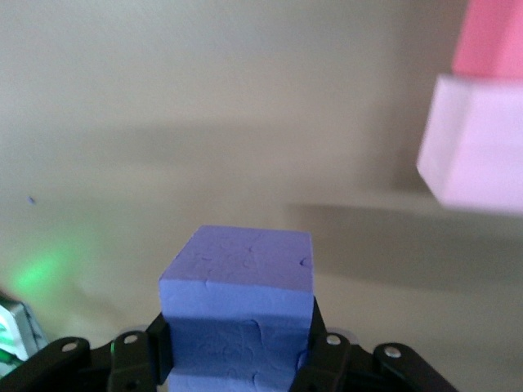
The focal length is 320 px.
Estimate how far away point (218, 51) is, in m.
0.210
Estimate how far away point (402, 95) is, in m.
0.199
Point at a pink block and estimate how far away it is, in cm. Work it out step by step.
Pixel: (471, 154)
Opposite edges: (468, 208), (479, 81)
Span in the image = √((479 − 468)² + (208 − 81)²) = 127 px
Real span ≈ 6.2 cm
Distance = focal length × real span ÷ span in the image = 320 × 6.2 ÷ 127 = 15.6 cm
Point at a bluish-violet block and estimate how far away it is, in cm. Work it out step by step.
Pixel: (237, 296)
Opposite edges: (162, 309), (312, 309)
Span in the image = 312 − 162 = 150 px
Real span ≈ 5.7 cm
Distance = focal length × real span ÷ span in the image = 320 × 5.7 ÷ 150 = 12.2 cm
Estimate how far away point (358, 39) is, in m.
0.190
